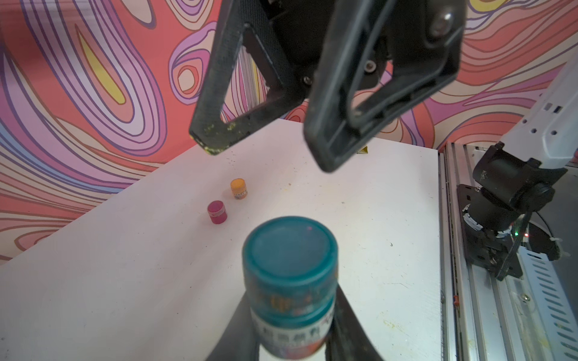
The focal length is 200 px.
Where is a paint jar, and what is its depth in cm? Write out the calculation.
Location: (290, 248)
Endpoints: (245, 287), (336, 287)
Size in the image = 336 - 245 = 91 px
Physical size ≈ 3.0 cm
Depth = focal length × physical size / size in the image = 200 × 3.0 / 91 = 6.6 cm
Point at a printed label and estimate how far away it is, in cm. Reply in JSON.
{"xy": [281, 337], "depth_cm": 6.5}
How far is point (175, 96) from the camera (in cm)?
60.5
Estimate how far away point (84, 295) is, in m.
0.325
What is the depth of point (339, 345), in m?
0.070
